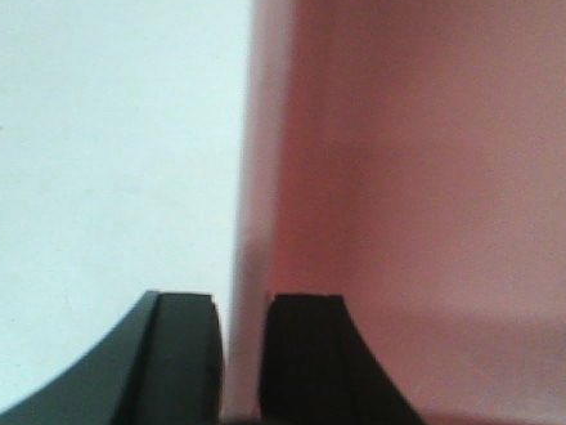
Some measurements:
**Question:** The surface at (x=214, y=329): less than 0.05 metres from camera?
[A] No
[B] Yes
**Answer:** [A]

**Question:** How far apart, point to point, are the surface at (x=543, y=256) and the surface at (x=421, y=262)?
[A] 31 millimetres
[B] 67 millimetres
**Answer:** [A]

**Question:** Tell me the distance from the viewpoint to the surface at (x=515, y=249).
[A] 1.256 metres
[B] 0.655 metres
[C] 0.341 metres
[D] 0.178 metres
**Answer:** [D]

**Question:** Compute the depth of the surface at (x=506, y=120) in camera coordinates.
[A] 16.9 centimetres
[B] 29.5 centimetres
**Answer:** [A]

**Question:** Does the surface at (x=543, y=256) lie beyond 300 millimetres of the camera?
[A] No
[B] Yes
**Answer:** [A]

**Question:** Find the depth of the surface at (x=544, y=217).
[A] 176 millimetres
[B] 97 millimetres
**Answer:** [A]

